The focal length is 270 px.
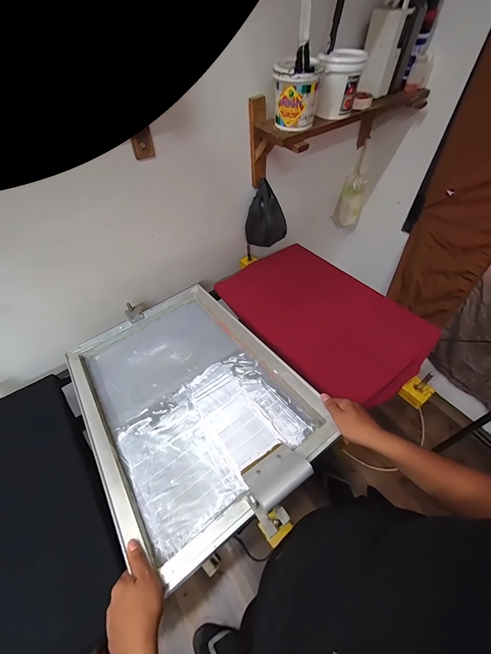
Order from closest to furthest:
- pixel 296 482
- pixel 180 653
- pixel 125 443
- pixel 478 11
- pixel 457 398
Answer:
pixel 296 482
pixel 125 443
pixel 478 11
pixel 180 653
pixel 457 398

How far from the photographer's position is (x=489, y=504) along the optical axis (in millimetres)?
381

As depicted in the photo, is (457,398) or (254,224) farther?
(457,398)

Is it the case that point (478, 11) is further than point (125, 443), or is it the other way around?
point (478, 11)

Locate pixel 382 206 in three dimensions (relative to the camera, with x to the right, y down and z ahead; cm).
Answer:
(61.7, -54.3, 123.4)

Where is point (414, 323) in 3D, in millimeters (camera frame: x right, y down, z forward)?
(486, -9, 788)

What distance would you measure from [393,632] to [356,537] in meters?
0.09

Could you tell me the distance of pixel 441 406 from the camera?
1511 mm

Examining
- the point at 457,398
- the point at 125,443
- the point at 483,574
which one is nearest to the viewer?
the point at 483,574

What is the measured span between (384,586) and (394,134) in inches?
51.27

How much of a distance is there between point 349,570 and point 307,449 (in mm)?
211

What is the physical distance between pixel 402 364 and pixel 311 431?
0.41m

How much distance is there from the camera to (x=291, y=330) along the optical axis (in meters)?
1.02

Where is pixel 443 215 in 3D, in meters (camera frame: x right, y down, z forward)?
(0.744, -0.421, 1.032)

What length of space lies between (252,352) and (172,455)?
314mm

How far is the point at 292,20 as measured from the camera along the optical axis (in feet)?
2.03

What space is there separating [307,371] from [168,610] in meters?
1.09

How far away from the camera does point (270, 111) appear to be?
81.8 centimetres

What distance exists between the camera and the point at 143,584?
408mm

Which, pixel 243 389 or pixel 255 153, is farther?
pixel 255 153

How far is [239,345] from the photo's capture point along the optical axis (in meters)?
0.77

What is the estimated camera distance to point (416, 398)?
2.319 feet

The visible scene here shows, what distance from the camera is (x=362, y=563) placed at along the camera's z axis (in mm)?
346
